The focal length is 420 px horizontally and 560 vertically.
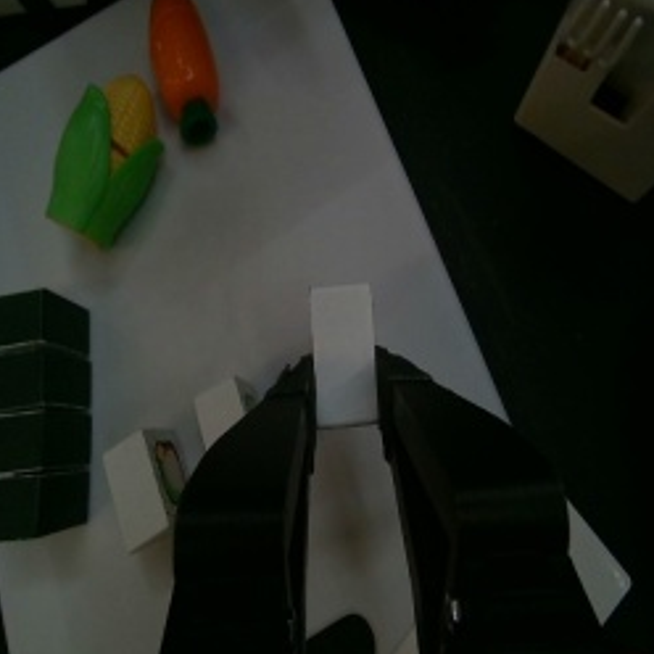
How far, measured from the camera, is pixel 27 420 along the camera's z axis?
195mm

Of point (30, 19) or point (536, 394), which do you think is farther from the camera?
point (30, 19)

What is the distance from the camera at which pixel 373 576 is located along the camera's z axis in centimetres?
19.8

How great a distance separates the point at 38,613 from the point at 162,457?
92 mm

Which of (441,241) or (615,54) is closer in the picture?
(615,54)

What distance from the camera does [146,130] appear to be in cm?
23.3

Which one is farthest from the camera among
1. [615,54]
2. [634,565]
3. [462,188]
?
[462,188]

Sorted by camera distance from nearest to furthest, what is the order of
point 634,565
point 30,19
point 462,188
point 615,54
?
point 615,54 → point 634,565 → point 462,188 → point 30,19

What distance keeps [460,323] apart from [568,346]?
5.5cm

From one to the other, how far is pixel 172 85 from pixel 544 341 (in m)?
0.227

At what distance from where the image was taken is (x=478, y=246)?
0.740ft

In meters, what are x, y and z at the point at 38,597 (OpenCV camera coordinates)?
(-0.147, 0.103, 0.210)

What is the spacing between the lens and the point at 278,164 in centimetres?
24.6

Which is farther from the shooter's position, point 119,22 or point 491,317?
point 119,22

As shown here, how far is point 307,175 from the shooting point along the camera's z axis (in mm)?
243

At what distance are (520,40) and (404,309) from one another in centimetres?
14.7

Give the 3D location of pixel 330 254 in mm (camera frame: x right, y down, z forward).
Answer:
(2, -30, 232)

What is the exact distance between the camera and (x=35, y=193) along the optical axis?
25.7cm

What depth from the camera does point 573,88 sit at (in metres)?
0.196

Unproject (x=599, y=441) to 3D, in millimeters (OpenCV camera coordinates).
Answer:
(134, 42, 201)

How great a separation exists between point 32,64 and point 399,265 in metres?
0.268

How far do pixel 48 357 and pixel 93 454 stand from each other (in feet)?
0.152

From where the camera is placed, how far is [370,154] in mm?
242
